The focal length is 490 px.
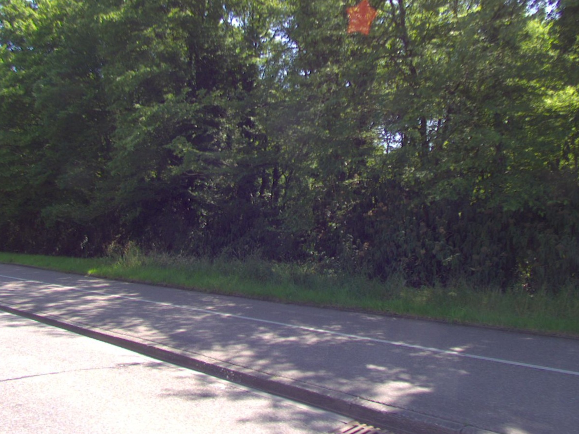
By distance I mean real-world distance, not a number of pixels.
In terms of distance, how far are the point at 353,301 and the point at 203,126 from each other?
12.4 metres

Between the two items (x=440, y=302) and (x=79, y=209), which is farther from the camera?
(x=79, y=209)

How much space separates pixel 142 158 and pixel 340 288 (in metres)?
9.72

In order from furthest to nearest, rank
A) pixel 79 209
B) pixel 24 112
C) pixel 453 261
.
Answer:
pixel 24 112
pixel 79 209
pixel 453 261

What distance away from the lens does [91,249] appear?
1038 inches

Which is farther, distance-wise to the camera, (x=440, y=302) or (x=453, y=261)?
(x=453, y=261)

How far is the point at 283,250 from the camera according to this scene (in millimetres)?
17827

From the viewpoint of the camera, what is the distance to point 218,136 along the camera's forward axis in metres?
22.4

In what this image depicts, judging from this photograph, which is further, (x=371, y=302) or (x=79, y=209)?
(x=79, y=209)

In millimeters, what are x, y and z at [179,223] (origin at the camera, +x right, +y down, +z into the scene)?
(-5370, 318, 23300)

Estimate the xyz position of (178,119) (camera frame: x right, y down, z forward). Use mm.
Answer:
(-3937, -3333, 16928)

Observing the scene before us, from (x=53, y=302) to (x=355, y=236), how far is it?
835cm

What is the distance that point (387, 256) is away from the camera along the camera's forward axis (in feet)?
39.4

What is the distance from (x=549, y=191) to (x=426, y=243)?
107 inches

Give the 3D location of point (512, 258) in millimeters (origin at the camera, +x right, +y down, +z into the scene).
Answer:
(5037, 914, 11432)

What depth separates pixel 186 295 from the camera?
12.3 m

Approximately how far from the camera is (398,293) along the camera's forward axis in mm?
10224

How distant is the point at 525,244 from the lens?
10792 mm

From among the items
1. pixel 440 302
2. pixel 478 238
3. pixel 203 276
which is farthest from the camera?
pixel 203 276

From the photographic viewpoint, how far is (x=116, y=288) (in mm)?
13631

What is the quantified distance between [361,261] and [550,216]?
15.2 ft

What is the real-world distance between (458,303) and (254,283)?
5114 millimetres

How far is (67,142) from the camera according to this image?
2431cm
